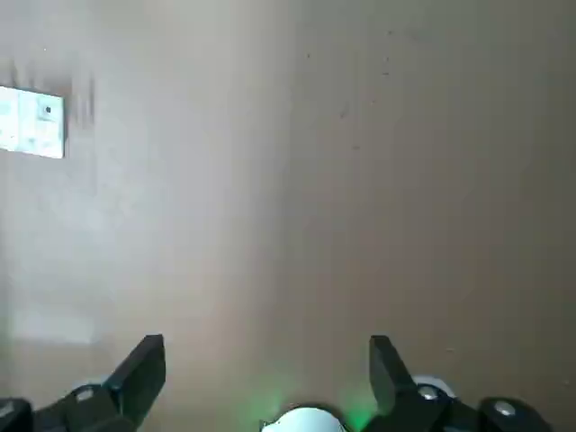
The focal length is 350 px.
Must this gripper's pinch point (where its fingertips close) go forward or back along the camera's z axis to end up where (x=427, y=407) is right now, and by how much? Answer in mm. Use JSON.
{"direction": "back", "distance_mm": 66}

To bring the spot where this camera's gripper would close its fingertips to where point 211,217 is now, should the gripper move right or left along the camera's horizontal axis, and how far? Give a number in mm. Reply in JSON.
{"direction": "left", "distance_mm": 122}

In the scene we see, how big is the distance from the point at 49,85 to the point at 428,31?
59.1 centimetres

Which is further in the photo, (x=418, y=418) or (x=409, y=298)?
(x=409, y=298)

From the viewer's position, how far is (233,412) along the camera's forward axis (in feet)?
2.244

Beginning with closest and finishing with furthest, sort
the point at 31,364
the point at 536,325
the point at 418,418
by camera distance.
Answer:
the point at 418,418, the point at 536,325, the point at 31,364

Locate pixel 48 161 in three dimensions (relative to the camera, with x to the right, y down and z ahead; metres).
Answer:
(-0.405, -0.094, 0.581)

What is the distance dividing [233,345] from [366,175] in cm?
39.0

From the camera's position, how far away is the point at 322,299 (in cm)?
61.4

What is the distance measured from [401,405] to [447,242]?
21.08 inches

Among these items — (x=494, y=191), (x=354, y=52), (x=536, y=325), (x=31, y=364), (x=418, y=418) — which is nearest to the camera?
(x=418, y=418)

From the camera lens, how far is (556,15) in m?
0.488

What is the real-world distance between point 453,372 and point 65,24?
87.1 centimetres

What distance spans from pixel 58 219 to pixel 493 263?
74.9 centimetres

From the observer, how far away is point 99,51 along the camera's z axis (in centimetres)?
53.5

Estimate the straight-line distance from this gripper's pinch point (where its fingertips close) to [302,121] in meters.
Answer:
0.439

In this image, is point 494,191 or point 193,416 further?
point 193,416

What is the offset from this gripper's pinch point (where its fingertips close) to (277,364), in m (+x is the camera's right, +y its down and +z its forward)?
(-0.013, 0.220, 0.496)

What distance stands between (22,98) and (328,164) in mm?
494

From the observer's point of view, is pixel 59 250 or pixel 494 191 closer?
pixel 494 191

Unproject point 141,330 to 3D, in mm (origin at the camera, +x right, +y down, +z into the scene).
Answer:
(-276, 212, 650)

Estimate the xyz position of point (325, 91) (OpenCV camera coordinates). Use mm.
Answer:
(55, -193, 530)

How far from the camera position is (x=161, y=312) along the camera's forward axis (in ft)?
2.096

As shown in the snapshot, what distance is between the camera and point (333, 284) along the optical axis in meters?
0.606

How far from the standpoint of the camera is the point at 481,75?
1.679 feet

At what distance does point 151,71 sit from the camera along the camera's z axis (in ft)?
1.764

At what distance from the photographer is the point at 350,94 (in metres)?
0.529
